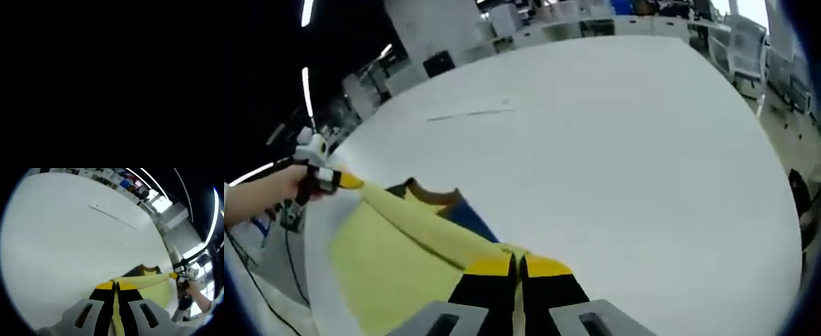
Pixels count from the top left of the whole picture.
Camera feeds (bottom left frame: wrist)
Q1. Looking at this photo, is the white table at pixel [63, 245] or the dark collar at pixel [144, 269] farther from where the picture was taken?
1. the white table
2. the dark collar
A1. 2.

Q2. What is the distance between the camera and the pale yellow garment at pixel [150, 285]?
1. 31.2 cm
2. 20.1 cm
A2. 2.

Q3. What is the direct line distance between the white table at pixel [63, 245] and the pale yellow garment at pixel [150, 285]?
1. 26.1 cm
2. 13.0 cm
3. 52.6 cm
4. 105.8 cm
A3. 1.

Q4. Okay, pixel [79, 204] versus pixel [143, 249]: which one's closer to the camera?
1. pixel [79, 204]
2. pixel [143, 249]
A4. 1.

Q5. Guess how far pixel [102, 203] is from the lens.
1. 29.0 cm
2. 13.4 cm
3. 6.2 cm
4. 62.7 cm
A5. 1.

Q6. distance from camera to pixel [114, 204]?
1. 85.5 cm
2. 23.6 cm
3. 55.7 cm
4. 36.3 cm
A6. 4.

